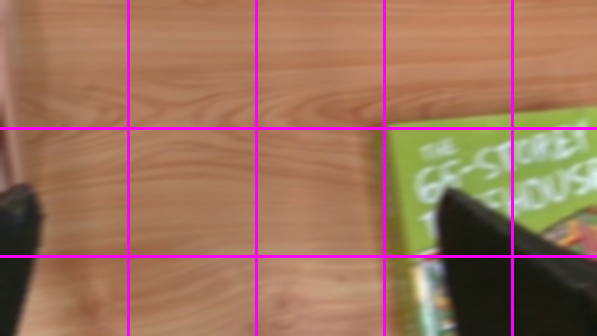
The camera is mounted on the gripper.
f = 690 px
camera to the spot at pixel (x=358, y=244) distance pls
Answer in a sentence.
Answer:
The camera depth at the spot at pixel (x=358, y=244) is 0.364 metres.
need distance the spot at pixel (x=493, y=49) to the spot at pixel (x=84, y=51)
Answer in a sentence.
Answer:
Measured in 3D, the distance from the spot at pixel (x=493, y=49) to the spot at pixel (x=84, y=51) is 0.234 metres.
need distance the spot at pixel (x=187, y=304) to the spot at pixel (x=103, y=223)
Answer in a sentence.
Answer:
The distance of the spot at pixel (x=187, y=304) from the spot at pixel (x=103, y=223) is about 0.056 metres.
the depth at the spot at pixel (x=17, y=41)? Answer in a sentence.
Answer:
The camera depth at the spot at pixel (x=17, y=41) is 0.328 metres.
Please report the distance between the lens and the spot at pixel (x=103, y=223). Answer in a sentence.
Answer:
The spot at pixel (x=103, y=223) appears at a camera distance of 0.328 metres.
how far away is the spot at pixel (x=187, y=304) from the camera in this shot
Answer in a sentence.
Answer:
The camera depth at the spot at pixel (x=187, y=304) is 0.334 metres.
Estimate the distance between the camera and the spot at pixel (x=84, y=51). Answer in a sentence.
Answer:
From the viewpoint of this photo, the spot at pixel (x=84, y=51) is 0.338 metres away.
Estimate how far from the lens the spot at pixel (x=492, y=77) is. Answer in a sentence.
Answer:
The distance from the camera to the spot at pixel (x=492, y=77) is 0.406 metres.
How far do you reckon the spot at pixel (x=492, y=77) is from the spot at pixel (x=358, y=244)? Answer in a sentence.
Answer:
The direct distance between the spot at pixel (x=492, y=77) and the spot at pixel (x=358, y=244) works out to 0.130 metres.
